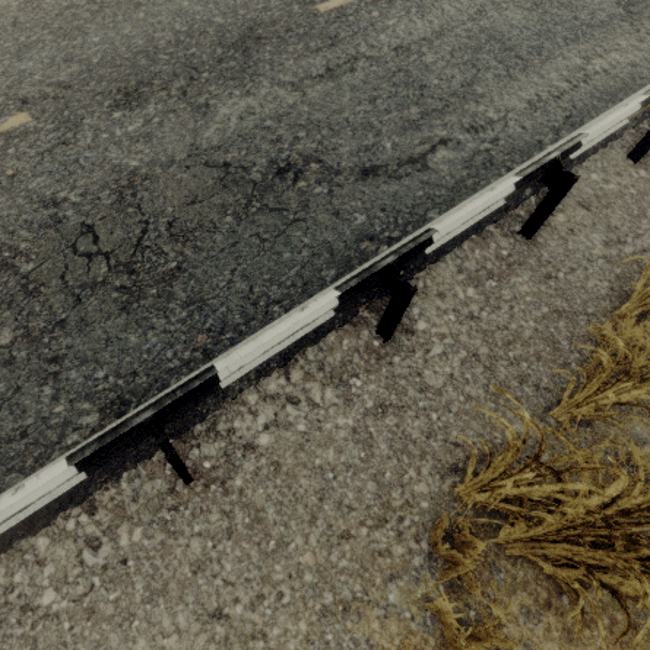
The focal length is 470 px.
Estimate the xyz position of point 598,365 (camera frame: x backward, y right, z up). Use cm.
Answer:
(-443, 239, -34)

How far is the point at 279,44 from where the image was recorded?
18.9 ft

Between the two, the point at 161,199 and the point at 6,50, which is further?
the point at 6,50

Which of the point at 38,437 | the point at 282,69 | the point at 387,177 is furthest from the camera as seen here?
the point at 282,69

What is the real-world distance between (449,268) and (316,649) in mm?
3307

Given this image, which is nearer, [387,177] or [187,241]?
[187,241]

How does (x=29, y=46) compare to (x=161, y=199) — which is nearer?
(x=161, y=199)

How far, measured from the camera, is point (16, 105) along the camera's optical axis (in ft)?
15.5

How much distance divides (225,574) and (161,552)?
473 millimetres

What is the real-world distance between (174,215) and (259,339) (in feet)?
6.52

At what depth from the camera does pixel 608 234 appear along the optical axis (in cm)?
521

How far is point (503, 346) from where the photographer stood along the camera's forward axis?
14.4ft

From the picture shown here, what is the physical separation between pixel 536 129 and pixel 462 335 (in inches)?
117

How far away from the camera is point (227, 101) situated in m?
5.14

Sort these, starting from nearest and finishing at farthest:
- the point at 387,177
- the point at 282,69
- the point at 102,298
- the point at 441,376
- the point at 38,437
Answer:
the point at 38,437 < the point at 102,298 < the point at 441,376 < the point at 387,177 < the point at 282,69

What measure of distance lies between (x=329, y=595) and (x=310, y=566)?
211 mm

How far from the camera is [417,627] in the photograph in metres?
3.32

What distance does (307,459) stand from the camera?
12.2 ft

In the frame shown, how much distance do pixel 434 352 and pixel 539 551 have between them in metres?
1.65

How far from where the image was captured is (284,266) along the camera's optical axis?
14.1 ft

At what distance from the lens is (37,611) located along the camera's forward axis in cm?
302

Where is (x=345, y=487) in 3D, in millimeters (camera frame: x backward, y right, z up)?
(-3658, 137, -1211)

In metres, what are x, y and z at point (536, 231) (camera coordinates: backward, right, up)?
(-4.92, 2.12, 0.97)
